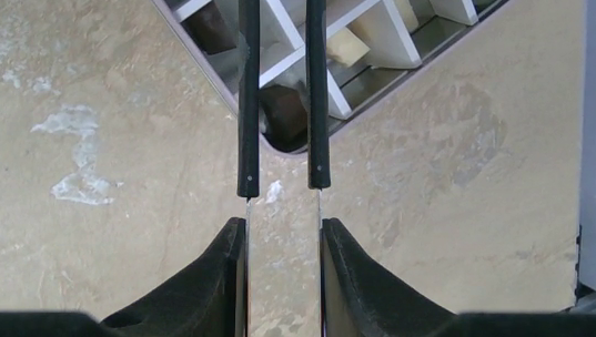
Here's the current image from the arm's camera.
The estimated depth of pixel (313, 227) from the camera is 33 centimetres.
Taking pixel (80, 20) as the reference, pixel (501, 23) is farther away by 8 centimetres.
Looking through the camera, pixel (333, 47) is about 26 centimetres away.
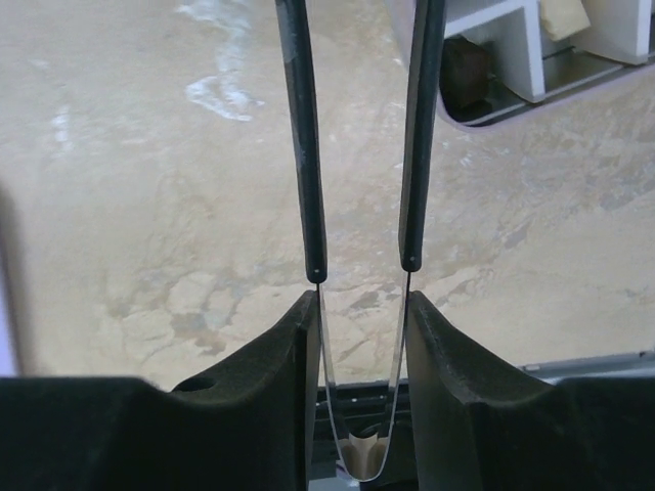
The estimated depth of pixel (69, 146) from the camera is 24 centimetres.
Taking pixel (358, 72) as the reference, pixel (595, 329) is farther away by 14 centimetres.
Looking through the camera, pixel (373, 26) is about 22 centimetres away.
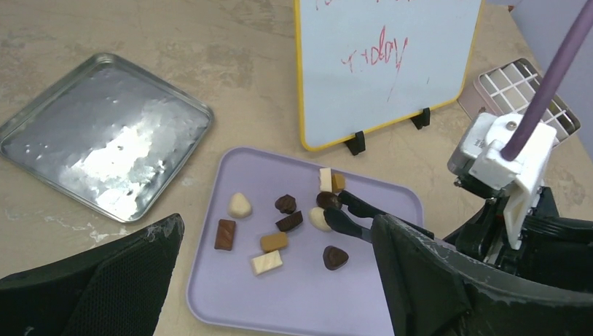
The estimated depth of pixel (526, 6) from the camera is 82 centimetres.
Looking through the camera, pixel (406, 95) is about 49 centimetres away.
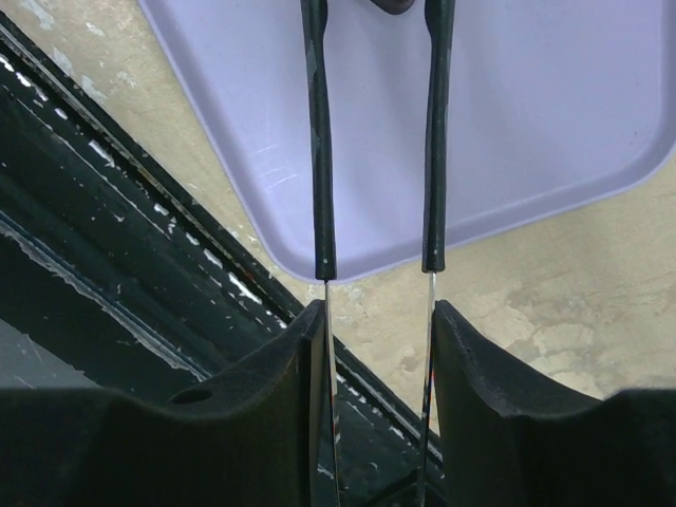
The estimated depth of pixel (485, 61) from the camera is 21 centimetres.
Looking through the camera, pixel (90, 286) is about 25 centimetres away.
